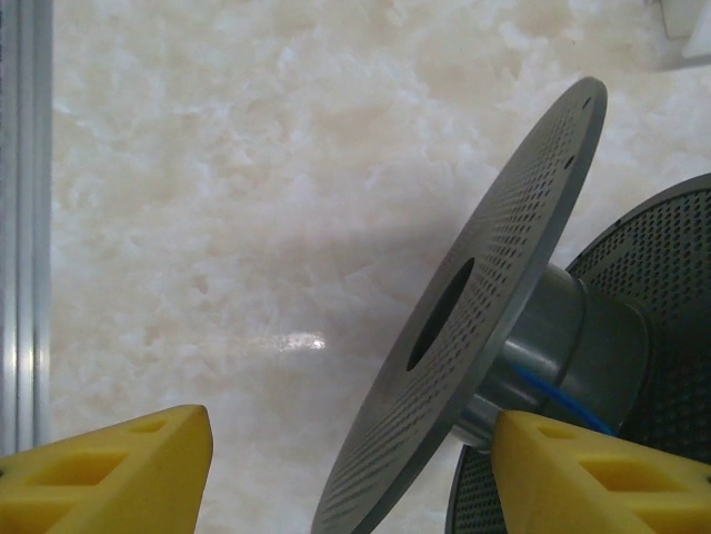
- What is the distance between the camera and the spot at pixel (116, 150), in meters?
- Around 0.308 meters.
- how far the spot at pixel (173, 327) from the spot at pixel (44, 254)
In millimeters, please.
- Around 109 millimeters.
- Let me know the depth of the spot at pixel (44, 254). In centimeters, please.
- Around 30.6 centimeters.
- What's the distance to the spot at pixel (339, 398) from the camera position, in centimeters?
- Around 28.3 centimeters.
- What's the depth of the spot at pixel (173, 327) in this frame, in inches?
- Around 11.6 inches.
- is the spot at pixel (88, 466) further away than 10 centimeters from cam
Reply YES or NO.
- NO.
